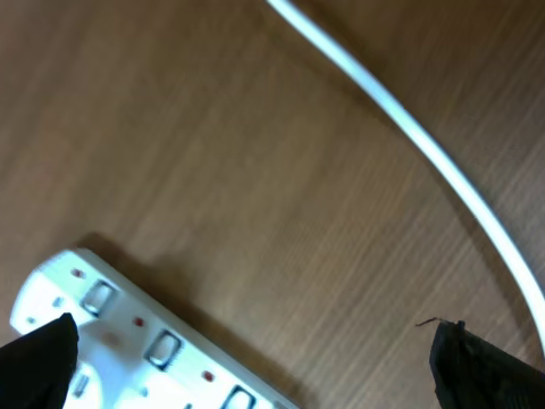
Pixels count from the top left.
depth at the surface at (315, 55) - 23.0 cm.
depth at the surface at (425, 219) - 21.2 cm.
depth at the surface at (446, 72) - 21.3 cm.
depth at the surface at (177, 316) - 24.0 cm.
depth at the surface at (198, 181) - 24.2 cm.
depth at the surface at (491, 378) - 7.4 cm.
